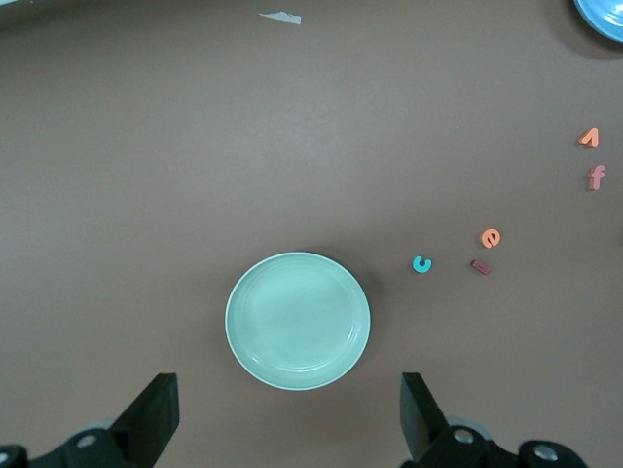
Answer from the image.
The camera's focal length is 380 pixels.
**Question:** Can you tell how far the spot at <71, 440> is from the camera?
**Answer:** 104 millimeters.

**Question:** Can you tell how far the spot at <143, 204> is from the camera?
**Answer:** 515 millimeters.

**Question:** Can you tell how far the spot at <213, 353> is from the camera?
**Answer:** 544 millimeters.

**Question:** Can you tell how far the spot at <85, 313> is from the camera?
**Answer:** 535 millimeters.

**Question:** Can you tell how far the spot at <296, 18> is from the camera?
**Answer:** 484 millimeters.

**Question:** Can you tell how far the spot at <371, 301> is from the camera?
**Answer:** 535 millimeters.

